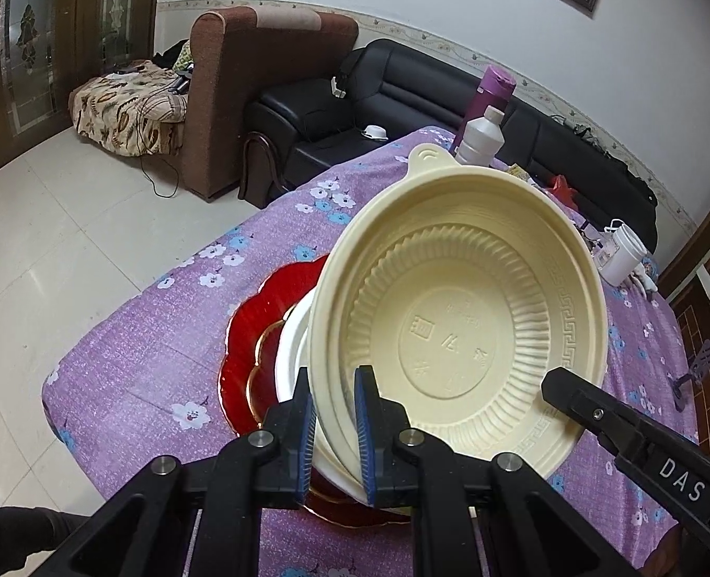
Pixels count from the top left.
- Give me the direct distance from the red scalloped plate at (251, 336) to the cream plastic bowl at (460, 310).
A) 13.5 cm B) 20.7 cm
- A)
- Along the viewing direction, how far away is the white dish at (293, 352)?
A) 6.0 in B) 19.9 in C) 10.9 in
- A)
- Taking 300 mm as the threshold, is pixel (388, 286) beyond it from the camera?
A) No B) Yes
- A)
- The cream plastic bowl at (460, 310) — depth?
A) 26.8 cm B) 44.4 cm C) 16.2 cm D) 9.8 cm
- C)
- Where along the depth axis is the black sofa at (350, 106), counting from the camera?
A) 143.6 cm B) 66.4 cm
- A)
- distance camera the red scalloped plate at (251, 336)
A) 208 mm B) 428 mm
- A)
